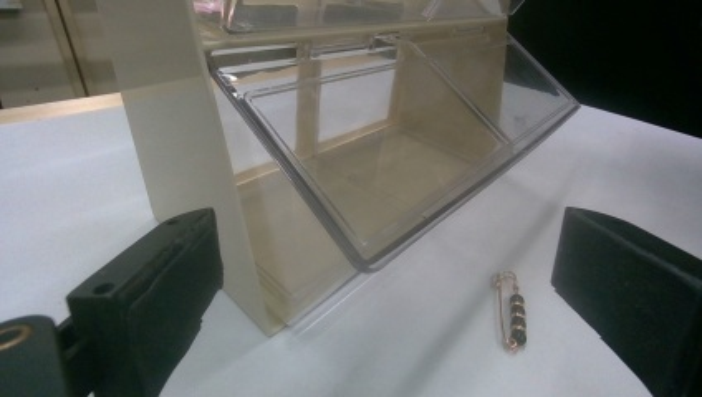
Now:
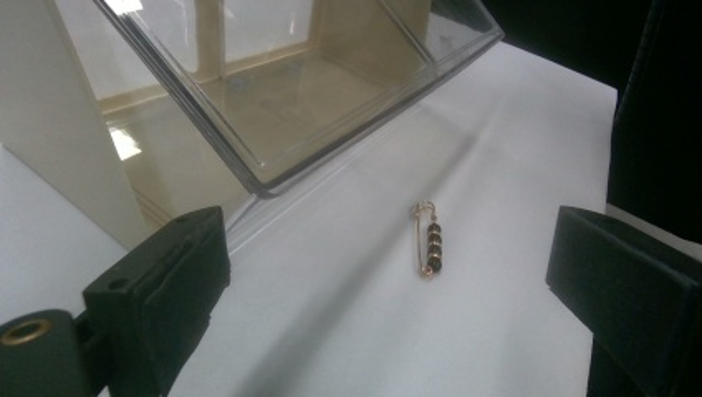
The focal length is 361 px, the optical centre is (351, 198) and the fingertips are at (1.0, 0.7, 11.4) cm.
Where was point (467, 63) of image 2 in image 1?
[542, 139]
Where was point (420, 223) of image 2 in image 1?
[501, 294]
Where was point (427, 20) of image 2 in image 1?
[500, 103]
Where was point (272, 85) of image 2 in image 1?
[357, 160]
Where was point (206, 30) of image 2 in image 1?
[303, 114]
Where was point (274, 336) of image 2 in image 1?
out of view
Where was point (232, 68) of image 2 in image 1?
[324, 146]
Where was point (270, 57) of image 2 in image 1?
[355, 134]
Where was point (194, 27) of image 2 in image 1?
[294, 111]
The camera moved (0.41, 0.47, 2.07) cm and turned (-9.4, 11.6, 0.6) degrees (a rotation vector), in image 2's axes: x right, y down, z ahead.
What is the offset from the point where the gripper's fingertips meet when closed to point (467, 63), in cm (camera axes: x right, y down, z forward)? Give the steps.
Match in image 1: (542, 139)
Lens distortion: small
Corrected for the turn = (542, 139) rotated by (9.4, -11.6, -0.6) degrees = (461, 82)
Disparity in y = 82 − 63 = 19 px
Pixels from centre = 82 − 198 = -116 px
Depth = (focal length × move down − pixels from centre × move ahead) / disparity = (361 × 0.47 − (-116) × 2.07) / 19 = (169.67 − (-240.12)) / 19 = 409.79 / 19 = 21.6 cm
Right of the camera = (x − centre x) × depth / focal length = (467 − 351) × 21.6 / 361 = 6.9 cm
Down from the camera = (y − centre y) × depth / focal length = (63 − 198) × 21.6 / 361 = -8.1 cm
Offset = (right, down, depth) − fingertips = (6.9, -8.1, 21.6) − (1.0, 0.7, 11.4) = (5.9, -8.8, 10.2) cm
Between the fingers? no
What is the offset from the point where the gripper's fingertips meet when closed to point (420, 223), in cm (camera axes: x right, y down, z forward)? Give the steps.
Match in image 1: (501, 294)
Lens distortion: small
Corrected for the turn = (501, 294) rotated by (9.4, -11.6, -0.6) degrees = (419, 228)
Disparity in y = 228 − 223 = 5 px, too small to triangulate
Depth ≈ 21.7 cm
Right of the camera = (x − centre x) × depth / focal length = (420 − 351) × 21.7 / 361 = 4.1 cm
Down from the camera = (y − centre y) × depth / focal length = (223 − 198) × 21.7 / 361 = 1.5 cm
Offset = (right, down, depth) − fingertips = (4.1, 1.5, 21.7) − (1.0, 0.7, 11.4) = (3.1, 0.8, 10.3) cm
Between the fingers? no
